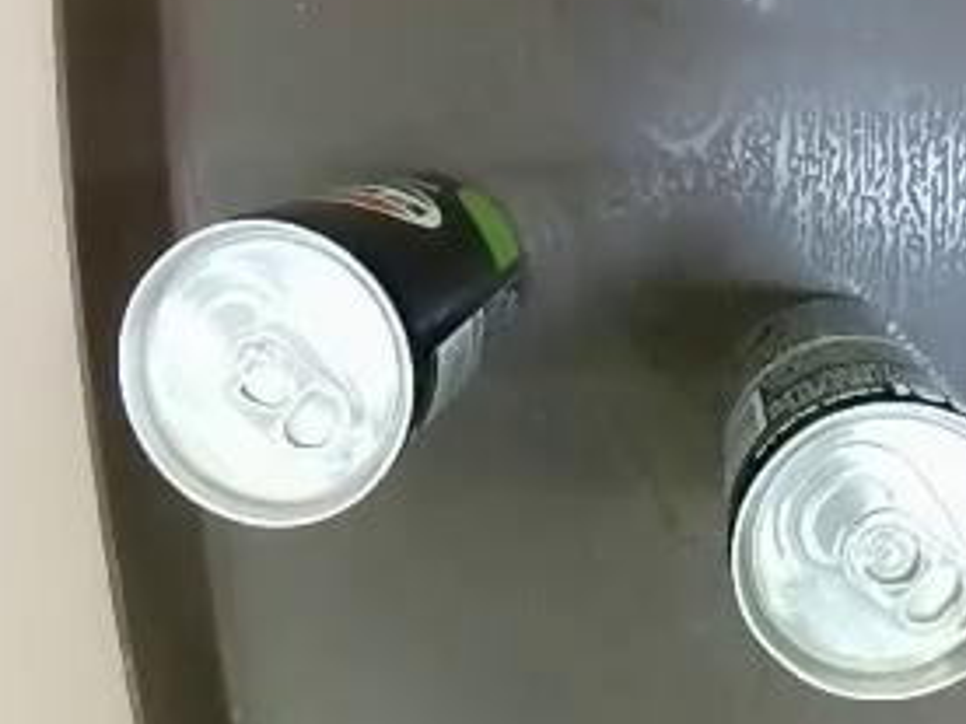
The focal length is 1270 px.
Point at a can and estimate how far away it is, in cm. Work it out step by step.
Position in the image: (299, 337)
Edge pixels: (203, 229), (425, 422)
Size in pixels = √((425 − 203)² + (422 − 229)²) = 294 px
Actual size ≈ 4.8 cm
Distance from the camera = focal length × actual size / size in pixels = 1270 × 4.8 / 294 = 20.7 cm
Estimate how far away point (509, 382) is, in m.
0.321
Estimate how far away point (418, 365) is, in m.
0.204
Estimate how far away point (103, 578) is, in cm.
34.6
